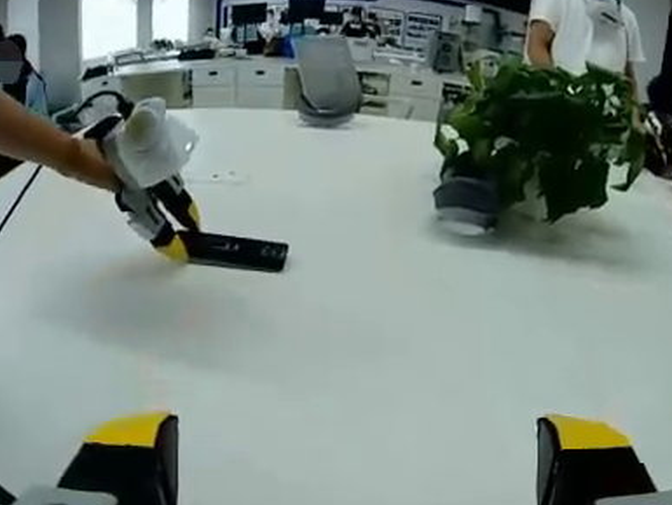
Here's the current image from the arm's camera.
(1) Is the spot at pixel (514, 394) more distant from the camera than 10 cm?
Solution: Yes.
